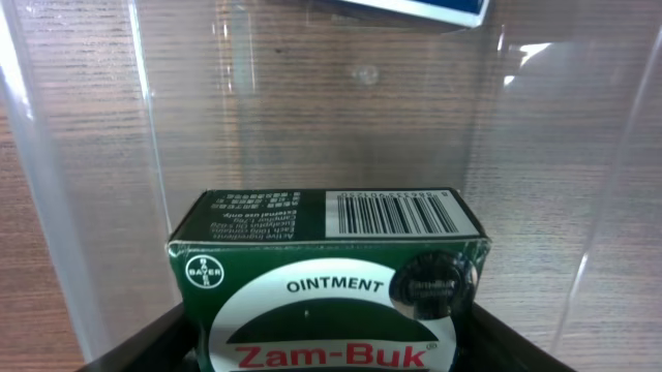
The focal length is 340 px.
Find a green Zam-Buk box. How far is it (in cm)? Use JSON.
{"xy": [327, 275], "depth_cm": 6.9}
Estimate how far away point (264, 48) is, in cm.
14.0
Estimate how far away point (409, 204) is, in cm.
7.9
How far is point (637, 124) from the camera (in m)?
0.160
